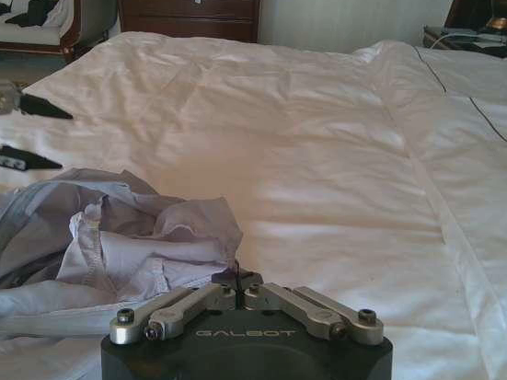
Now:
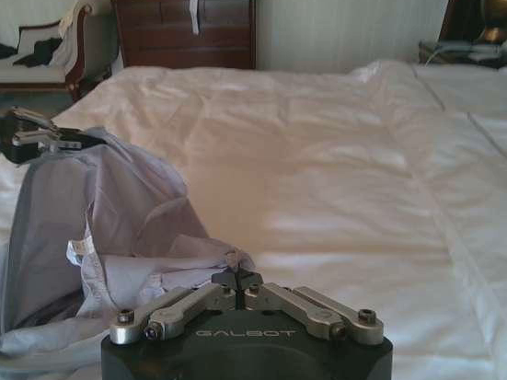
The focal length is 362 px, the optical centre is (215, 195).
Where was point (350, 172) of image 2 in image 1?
[347, 148]
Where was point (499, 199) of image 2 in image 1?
[496, 181]
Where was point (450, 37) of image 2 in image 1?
[456, 24]
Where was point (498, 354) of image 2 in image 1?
[483, 329]
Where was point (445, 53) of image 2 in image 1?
[451, 40]
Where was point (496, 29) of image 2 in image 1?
[503, 19]
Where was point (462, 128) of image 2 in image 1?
[463, 111]
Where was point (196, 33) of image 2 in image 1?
[198, 3]
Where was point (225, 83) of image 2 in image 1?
[226, 53]
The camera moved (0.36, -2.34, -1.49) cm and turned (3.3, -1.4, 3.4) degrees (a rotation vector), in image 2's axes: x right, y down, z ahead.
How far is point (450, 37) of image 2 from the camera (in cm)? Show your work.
In image 1: (456, 24)
Lens distortion: small
With the camera's turn undone = (456, 24) rotated by (-3.3, 1.4, -3.4) degrees = (452, 32)
Shift in y = 32 - 37 = -5 px, too small to triangulate
Estimated depth: about 295.8 cm
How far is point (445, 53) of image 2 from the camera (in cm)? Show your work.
In image 1: (451, 40)
Lens distortion: small
With the camera's turn undone = (451, 40) rotated by (-3.3, 1.4, -3.4) degrees = (449, 48)
Shift in y = 48 - 53 = -5 px, too small to triangulate
Estimated depth: about 184.7 cm
